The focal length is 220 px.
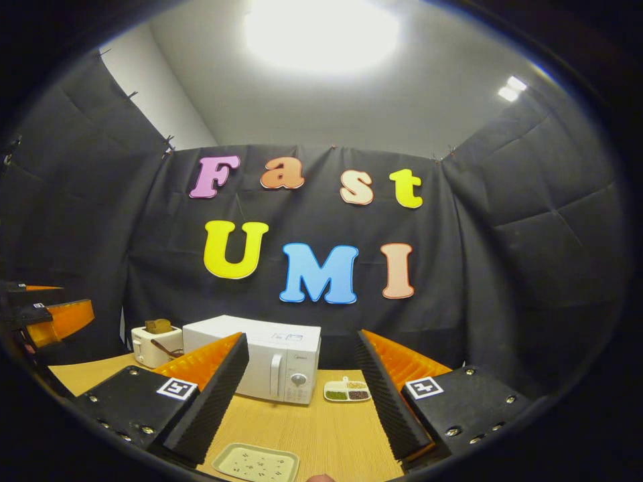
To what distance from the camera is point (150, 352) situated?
44.7 centimetres

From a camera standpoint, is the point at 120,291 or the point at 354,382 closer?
the point at 354,382

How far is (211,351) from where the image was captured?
4.06 inches

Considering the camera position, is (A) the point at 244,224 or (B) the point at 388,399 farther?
(A) the point at 244,224

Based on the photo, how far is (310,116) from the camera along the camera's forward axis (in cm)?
222.9

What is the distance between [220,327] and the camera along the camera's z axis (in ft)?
1.892

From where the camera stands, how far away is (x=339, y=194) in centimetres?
112.2

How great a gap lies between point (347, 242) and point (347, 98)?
2.039m

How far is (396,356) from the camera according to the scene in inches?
4.19

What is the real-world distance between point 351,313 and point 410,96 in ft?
8.166

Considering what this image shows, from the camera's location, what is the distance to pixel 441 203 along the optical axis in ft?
3.581

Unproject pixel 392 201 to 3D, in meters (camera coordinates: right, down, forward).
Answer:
(0.396, -0.249, 1.124)

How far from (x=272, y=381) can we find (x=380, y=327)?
0.600 metres

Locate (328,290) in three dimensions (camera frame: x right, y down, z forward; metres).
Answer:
(0.035, 0.259, 0.961)

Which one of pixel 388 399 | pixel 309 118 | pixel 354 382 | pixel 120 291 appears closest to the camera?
pixel 388 399

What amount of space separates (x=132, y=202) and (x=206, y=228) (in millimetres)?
619

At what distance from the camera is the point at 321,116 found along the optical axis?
222.3cm

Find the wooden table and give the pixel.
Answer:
[334, 428]

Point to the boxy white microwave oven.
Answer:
(267, 358)
